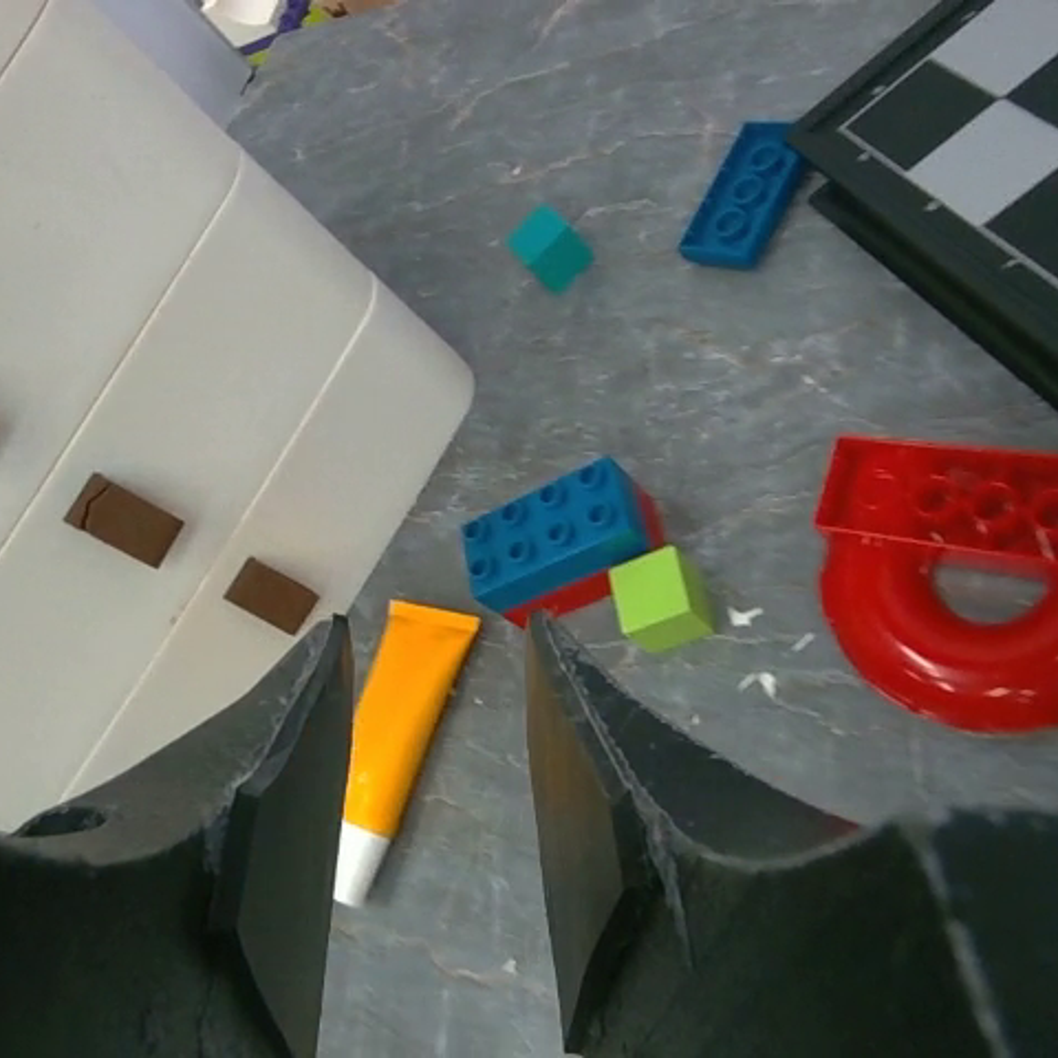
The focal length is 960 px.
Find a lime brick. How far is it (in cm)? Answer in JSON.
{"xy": [662, 605], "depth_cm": 31.5}
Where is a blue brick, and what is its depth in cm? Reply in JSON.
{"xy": [759, 175], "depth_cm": 38.3}
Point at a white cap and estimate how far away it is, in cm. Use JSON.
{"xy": [364, 847], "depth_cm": 35.2}
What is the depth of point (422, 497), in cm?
43.2
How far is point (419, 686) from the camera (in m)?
0.37
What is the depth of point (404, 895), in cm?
35.4
